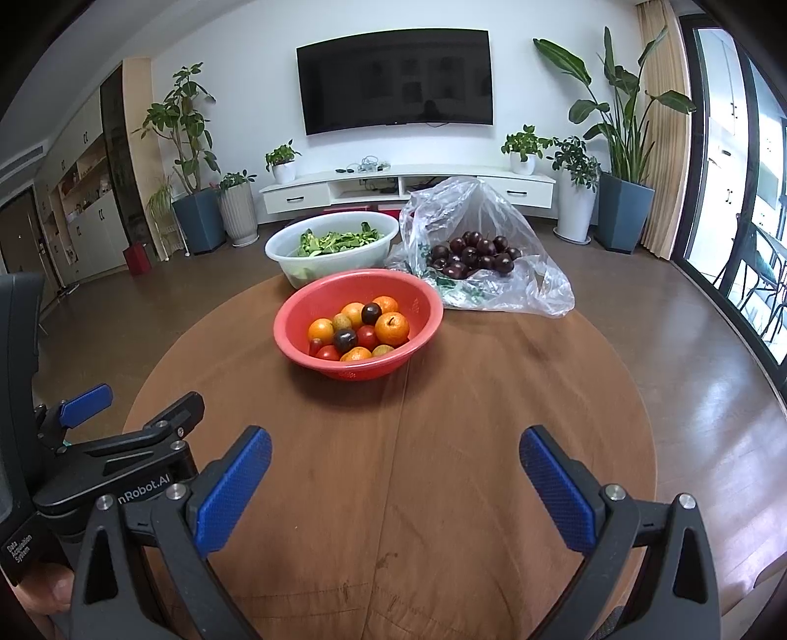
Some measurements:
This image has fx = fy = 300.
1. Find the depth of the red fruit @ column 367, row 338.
~0.351m
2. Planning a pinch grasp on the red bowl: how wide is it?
~0.187m
